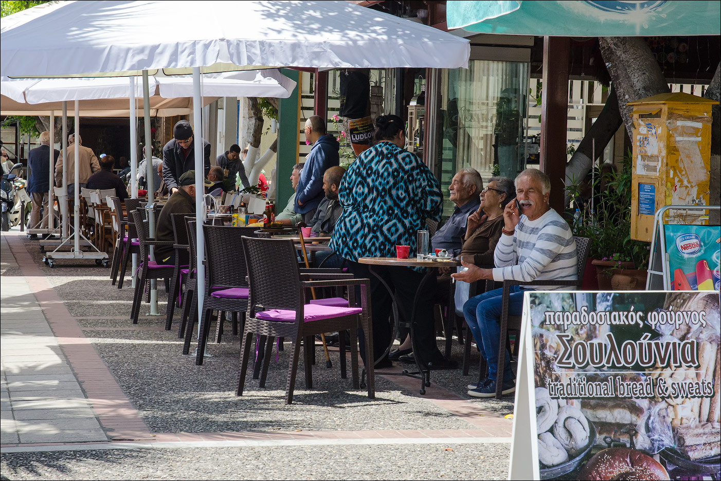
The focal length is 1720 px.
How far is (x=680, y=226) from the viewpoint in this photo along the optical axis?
9.34 meters

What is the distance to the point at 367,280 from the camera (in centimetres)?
1081

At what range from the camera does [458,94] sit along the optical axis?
19797 mm

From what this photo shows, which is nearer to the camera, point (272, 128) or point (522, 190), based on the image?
point (522, 190)

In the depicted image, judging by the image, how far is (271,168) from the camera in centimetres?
4287

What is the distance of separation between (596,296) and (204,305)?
19.4 feet

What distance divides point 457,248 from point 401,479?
5.33 metres

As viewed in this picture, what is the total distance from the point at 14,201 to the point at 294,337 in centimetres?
3117

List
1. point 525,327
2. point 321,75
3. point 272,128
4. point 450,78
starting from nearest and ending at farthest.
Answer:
point 525,327
point 450,78
point 321,75
point 272,128

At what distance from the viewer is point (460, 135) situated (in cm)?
1973

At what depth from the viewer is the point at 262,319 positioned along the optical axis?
10633 millimetres

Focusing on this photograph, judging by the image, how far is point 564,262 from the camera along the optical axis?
10727 millimetres

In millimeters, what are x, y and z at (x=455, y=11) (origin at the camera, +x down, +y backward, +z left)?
(-1244, -9336, -516)

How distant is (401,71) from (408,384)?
1034cm

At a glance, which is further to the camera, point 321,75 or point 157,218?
point 321,75

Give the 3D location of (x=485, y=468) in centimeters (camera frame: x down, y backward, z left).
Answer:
(107, -810, -59)

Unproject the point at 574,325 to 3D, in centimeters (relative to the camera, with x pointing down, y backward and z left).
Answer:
(34, -685, -85)

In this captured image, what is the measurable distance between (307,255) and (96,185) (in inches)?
497

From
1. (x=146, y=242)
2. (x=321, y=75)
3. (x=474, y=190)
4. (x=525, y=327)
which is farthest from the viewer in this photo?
(x=321, y=75)

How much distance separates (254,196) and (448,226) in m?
10.5

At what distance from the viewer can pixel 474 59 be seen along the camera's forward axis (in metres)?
19.4

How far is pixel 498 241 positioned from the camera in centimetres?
1195

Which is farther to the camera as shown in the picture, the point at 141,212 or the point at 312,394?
the point at 141,212
